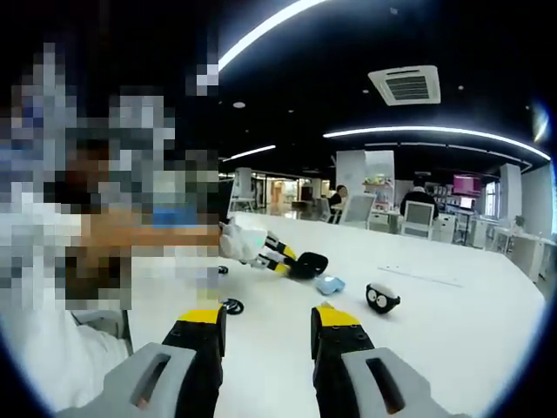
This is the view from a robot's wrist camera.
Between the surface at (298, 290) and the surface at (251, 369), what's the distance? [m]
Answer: approximately 0.219 meters
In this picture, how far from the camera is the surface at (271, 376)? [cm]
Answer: approximately 15.1 centimeters
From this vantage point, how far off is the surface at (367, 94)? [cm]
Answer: approximately 200.9 centimeters
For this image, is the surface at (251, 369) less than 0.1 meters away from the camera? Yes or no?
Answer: no
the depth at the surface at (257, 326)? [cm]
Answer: approximately 24.5 centimeters
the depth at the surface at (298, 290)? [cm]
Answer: approximately 36.4 centimeters
